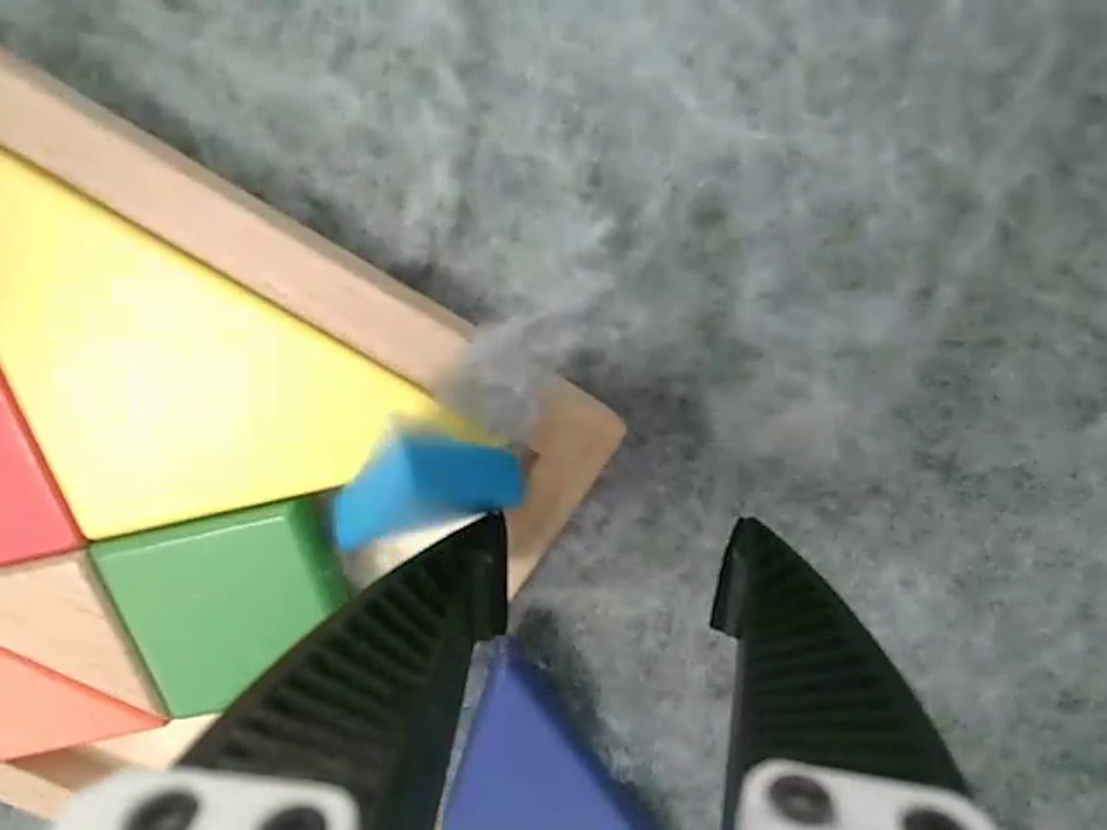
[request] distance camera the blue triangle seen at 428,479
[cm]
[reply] 10.7 centimetres
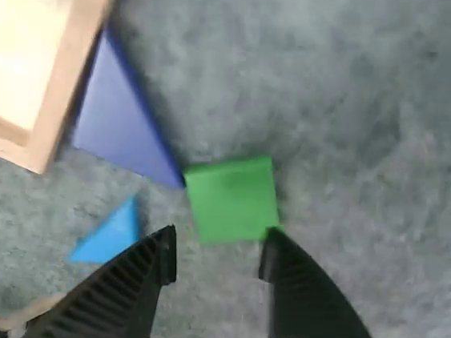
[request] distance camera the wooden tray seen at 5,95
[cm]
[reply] 13.9 centimetres
